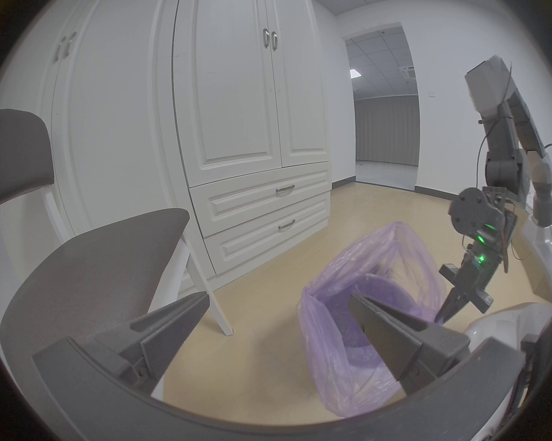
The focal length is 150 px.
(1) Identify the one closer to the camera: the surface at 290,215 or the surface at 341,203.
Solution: the surface at 290,215
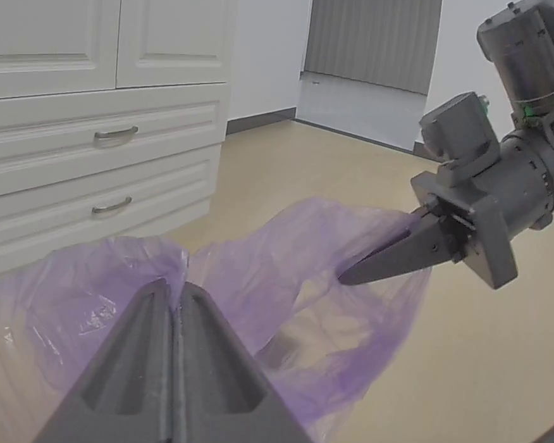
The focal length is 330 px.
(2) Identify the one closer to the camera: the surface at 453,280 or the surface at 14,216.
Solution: the surface at 14,216
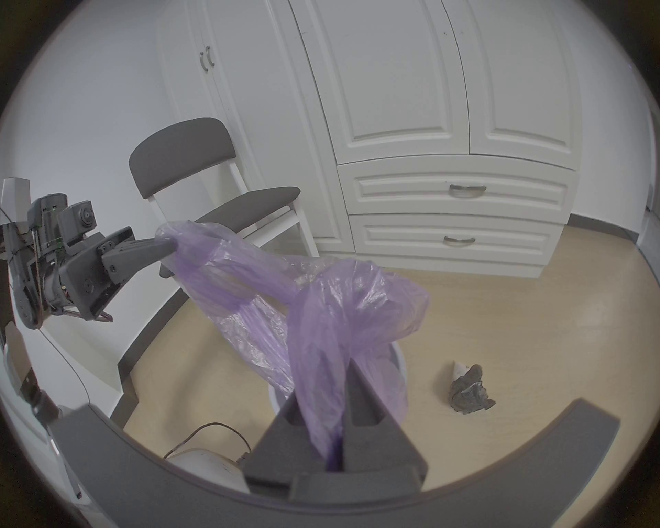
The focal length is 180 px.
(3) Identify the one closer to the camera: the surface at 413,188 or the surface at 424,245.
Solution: the surface at 413,188
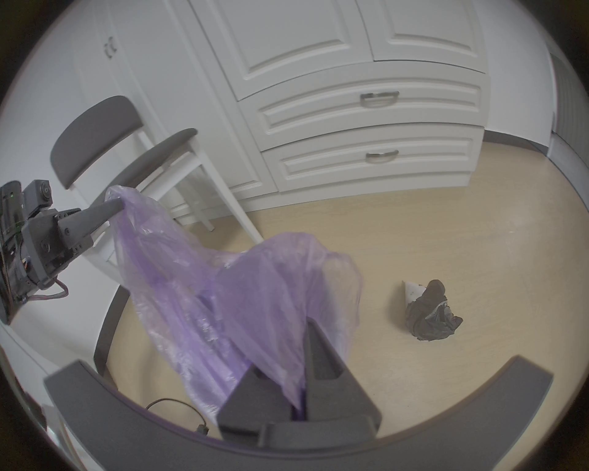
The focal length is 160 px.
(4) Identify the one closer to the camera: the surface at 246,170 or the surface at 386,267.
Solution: the surface at 386,267
